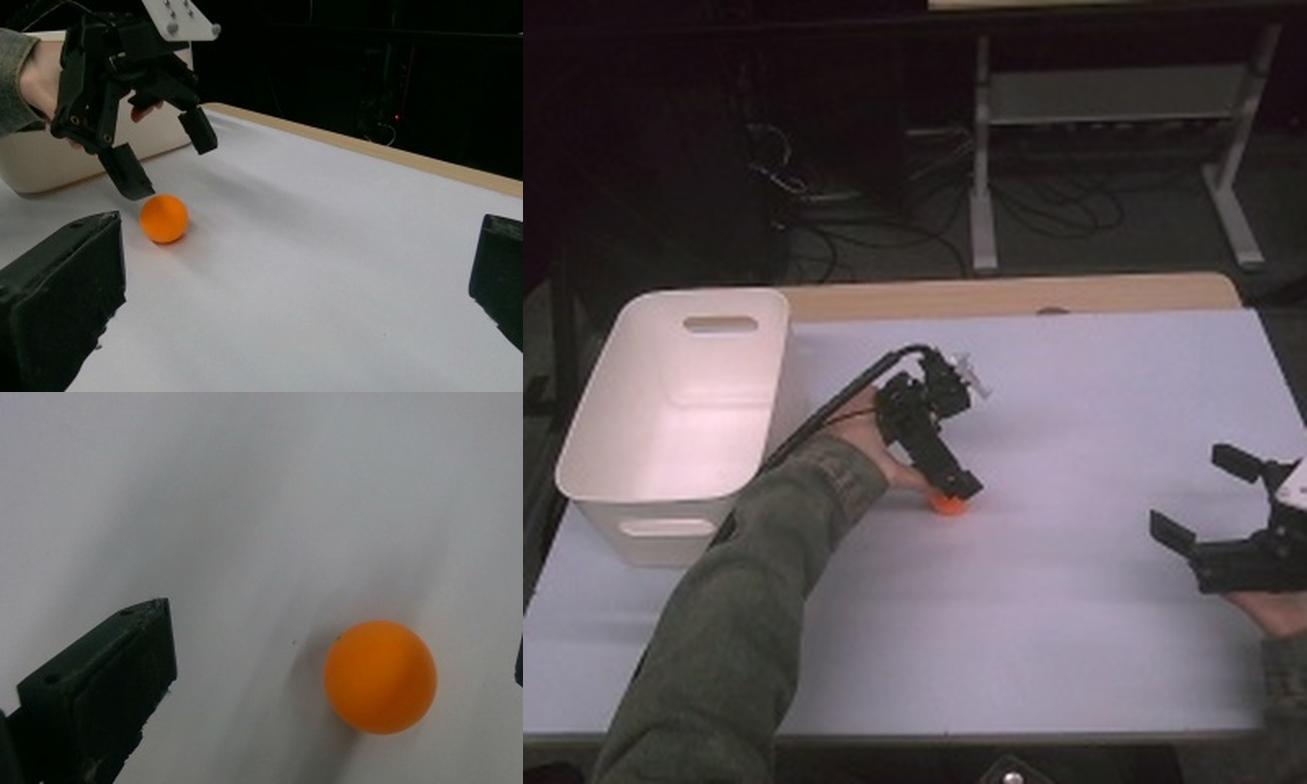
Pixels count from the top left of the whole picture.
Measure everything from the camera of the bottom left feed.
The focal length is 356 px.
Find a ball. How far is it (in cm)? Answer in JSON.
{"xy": [379, 676], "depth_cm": 11.6}
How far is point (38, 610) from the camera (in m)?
0.162
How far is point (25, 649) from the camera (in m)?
0.160
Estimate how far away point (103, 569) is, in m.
0.164
